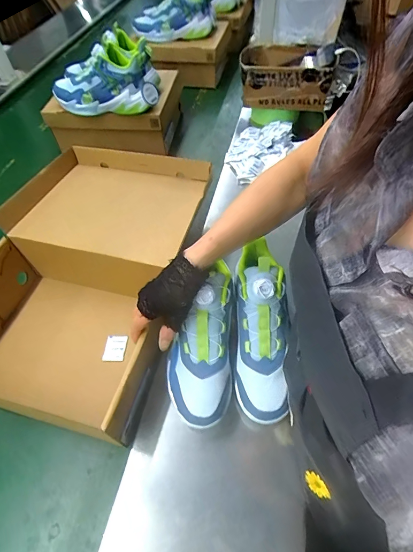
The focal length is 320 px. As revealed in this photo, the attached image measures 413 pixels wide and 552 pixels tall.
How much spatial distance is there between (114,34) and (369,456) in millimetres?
989

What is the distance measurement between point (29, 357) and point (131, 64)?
665 mm

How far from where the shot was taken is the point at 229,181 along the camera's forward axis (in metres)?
0.776

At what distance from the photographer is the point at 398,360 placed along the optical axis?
0.575 feet

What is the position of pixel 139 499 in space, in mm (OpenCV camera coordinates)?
(-85, 284, 407)

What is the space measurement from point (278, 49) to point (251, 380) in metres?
0.916

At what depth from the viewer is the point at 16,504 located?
43.2 centimetres

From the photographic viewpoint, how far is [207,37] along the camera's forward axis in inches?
42.52

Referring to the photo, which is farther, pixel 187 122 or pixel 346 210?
pixel 187 122

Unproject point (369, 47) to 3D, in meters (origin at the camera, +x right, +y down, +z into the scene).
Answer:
(0.645, -0.904, 1.264)

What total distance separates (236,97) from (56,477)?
3.757 ft

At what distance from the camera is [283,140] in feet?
2.670

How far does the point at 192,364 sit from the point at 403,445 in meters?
0.299

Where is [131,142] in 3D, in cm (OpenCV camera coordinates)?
(-21.2, -37.8, 90.8)

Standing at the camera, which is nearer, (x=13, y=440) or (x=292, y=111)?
(x=13, y=440)

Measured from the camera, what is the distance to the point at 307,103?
840mm

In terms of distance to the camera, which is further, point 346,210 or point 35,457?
point 35,457

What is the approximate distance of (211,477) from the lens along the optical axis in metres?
0.422

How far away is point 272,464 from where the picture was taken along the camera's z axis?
42.1cm

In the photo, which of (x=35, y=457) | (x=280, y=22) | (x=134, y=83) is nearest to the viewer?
(x=35, y=457)

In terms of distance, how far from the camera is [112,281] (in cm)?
64.8

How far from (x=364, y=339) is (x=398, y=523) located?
0.101 metres

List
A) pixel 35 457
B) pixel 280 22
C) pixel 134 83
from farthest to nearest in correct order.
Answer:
1. pixel 280 22
2. pixel 134 83
3. pixel 35 457
